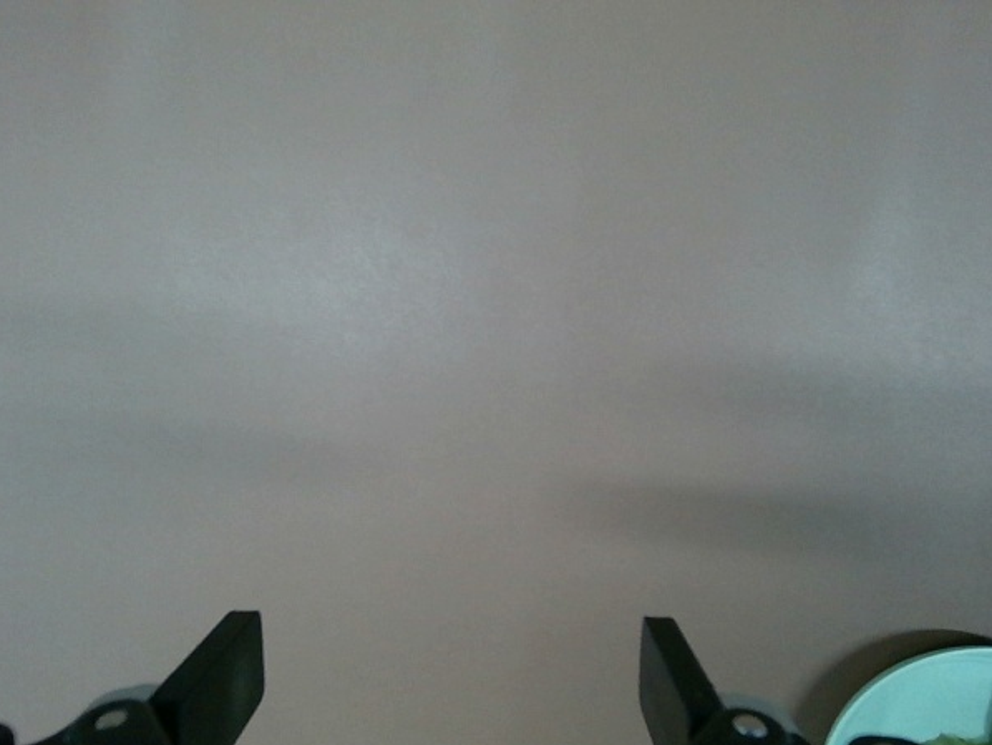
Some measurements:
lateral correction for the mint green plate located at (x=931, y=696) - right 29.8 cm
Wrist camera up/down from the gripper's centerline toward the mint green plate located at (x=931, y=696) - down
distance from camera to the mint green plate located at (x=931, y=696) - 41.8 cm
